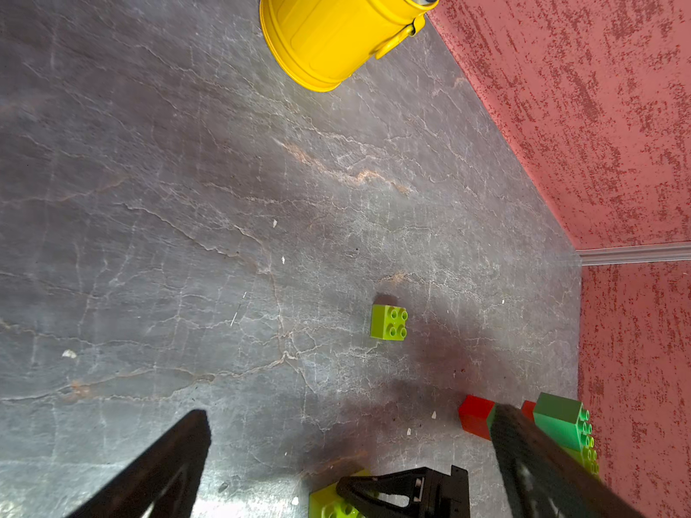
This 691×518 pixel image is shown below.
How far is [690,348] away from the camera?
642 mm

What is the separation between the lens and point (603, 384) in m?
0.725

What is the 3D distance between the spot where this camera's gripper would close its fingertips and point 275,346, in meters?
0.151

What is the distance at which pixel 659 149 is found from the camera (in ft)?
1.629

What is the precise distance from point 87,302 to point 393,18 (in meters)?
0.254

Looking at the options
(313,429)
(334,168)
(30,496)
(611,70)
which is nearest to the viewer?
(30,496)

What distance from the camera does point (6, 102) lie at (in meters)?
0.153

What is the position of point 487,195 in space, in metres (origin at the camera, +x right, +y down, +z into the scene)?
(0.239, -0.100, 0.485)

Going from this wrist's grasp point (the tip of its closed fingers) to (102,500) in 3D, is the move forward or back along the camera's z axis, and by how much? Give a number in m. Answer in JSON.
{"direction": "back", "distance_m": 0.033}

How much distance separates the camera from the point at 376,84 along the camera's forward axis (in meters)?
0.329

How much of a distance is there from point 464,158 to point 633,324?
690mm

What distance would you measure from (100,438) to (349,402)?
18.2cm

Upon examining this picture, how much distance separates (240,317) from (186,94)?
0.501 ft

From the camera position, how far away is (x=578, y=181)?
0.619 meters

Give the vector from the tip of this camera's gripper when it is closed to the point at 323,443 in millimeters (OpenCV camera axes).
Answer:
(-21, 102, 161)

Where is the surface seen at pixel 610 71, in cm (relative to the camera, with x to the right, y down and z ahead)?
(38.9, -25.8, 41.6)

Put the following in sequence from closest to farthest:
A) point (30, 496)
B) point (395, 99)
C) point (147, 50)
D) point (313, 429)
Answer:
point (30, 496) < point (147, 50) < point (313, 429) < point (395, 99)

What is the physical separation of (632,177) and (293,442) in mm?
758

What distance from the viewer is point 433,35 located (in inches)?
16.23

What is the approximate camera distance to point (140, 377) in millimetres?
180

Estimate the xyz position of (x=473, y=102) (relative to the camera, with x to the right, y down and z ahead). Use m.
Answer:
(0.212, -0.243, 0.476)

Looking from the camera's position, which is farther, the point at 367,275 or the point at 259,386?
the point at 367,275

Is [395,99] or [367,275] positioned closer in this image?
[367,275]

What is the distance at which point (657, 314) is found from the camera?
0.702 m

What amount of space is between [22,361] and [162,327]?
60mm

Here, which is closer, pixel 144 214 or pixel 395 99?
pixel 144 214

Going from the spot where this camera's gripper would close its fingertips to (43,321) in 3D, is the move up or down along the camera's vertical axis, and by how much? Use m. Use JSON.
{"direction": "up", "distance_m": 0.019}
